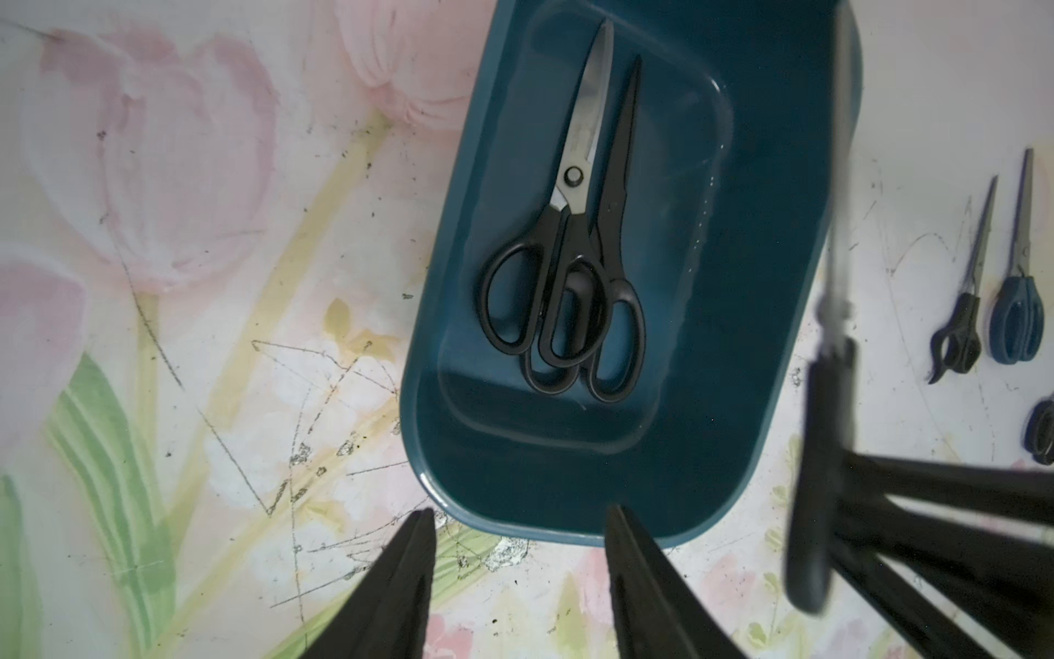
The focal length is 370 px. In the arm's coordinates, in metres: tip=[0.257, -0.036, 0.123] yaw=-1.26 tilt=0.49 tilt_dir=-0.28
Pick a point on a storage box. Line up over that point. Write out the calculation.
Storage box: pixel (742, 342)
Spot straight below the gripper: (465, 408)
Offset right in the image ≈ 0.142 m
Offset up in the image ≈ 0.033 m
Image right, in the arm's axes = (cos(yaw), sin(yaw)) = (cos(-1.26), sin(-1.26)) = (0.306, -0.952)
Image up, in the arm's axes = (-sin(yaw), cos(yaw)) = (0.952, 0.306)
Move = offset right × image right + offset up × image up = 0.142 × (0.306, -0.952) + 0.033 × (0.952, 0.306) = (0.075, -0.125) m
New position = tip + move = (0.257, -0.036) + (0.075, -0.125) = (0.332, -0.161) m
Length of the move = √(0.075² + (-0.125)²) = 0.146 m
Lined up before the move (within 0.02 m)? 0.146 ≥ 0.02, so no
